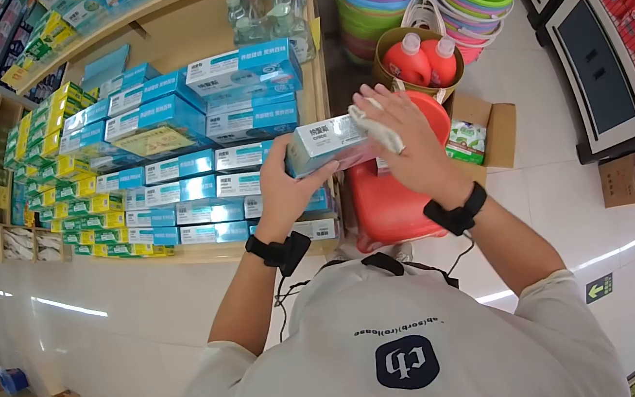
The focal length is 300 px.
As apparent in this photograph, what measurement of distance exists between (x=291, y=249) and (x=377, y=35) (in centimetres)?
104.0

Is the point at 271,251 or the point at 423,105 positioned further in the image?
the point at 423,105

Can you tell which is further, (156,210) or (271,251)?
(156,210)

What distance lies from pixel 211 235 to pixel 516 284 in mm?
632

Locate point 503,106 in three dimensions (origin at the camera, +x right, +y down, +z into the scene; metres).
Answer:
(0.834, -0.411, 1.110)

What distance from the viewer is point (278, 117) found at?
1.740ft

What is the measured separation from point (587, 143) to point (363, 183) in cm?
148.4

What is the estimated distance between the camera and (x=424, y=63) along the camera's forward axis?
931 millimetres

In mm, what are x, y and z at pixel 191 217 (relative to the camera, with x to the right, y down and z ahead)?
(-311, 50, 692)

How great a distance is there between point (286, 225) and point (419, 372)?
0.257 m

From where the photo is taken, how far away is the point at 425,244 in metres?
1.383

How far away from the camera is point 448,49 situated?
860 millimetres

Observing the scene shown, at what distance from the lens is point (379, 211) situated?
0.885 metres

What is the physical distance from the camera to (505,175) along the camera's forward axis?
1.561 meters

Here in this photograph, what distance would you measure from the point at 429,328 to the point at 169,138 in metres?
0.525

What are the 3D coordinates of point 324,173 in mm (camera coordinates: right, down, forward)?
(10, -34, 403)

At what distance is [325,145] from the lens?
0.353m

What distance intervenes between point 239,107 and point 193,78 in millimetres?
122

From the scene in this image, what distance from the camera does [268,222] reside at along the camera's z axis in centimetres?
40.9

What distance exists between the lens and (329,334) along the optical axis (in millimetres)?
322
